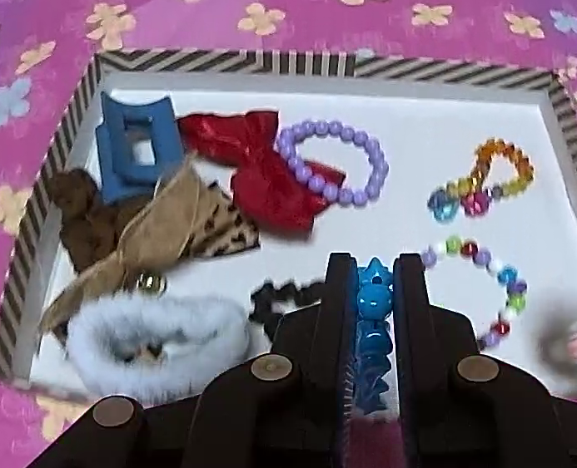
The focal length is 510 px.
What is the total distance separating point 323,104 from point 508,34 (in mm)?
190

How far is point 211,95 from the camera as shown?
1.130 feet

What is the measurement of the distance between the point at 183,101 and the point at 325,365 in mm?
288

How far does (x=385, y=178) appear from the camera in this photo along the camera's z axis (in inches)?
12.13

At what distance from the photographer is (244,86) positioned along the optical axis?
1.115 ft

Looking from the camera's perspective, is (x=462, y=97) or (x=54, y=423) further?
(x=462, y=97)

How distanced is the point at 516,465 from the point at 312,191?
0.24 metres

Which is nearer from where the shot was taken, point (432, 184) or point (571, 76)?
point (432, 184)

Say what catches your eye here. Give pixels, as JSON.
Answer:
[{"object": "blue bead bracelet", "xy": [371, 328]}]

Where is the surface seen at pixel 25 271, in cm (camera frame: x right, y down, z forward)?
(-14.2, 2.5, 25.0)

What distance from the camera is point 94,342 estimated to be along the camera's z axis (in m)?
0.21

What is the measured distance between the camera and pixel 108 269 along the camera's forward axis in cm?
24.3

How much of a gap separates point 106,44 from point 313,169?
0.681 feet

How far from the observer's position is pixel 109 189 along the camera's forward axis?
284 millimetres

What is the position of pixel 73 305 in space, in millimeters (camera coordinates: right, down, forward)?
(-103, 37, 230)

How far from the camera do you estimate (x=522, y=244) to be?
0.28 meters

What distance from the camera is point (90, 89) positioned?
31.7 centimetres

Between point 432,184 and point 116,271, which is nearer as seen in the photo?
point 116,271
